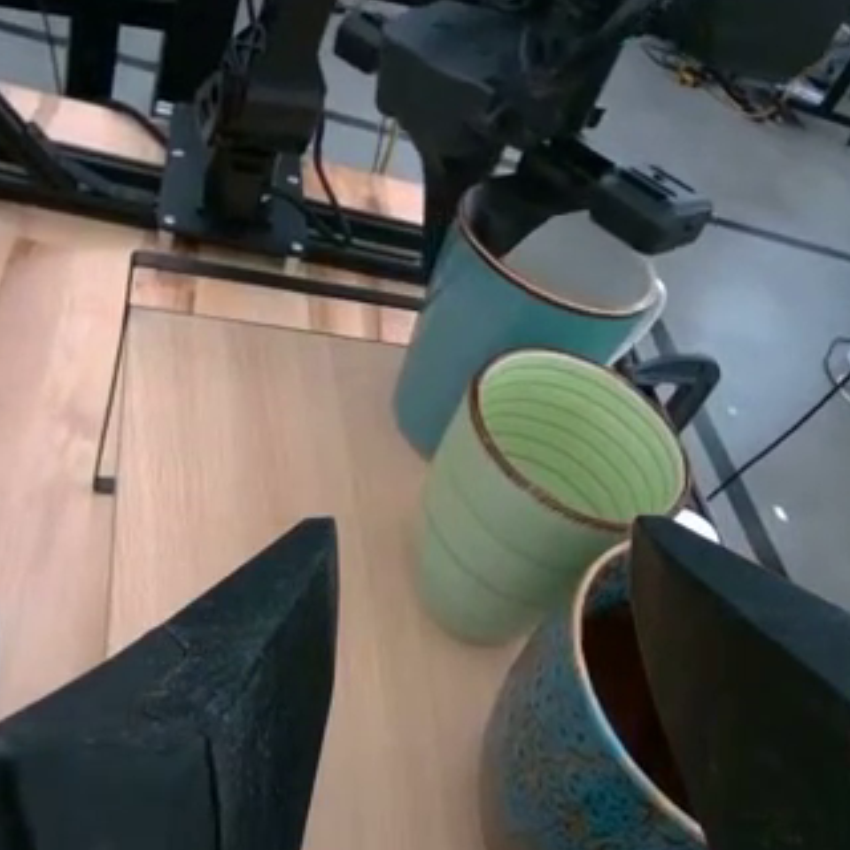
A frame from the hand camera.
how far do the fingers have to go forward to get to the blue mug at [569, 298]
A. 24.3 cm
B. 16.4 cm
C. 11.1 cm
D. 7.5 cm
A
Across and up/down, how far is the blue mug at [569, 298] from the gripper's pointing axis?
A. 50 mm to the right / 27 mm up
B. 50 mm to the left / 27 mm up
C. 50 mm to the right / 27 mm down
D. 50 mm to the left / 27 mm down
C
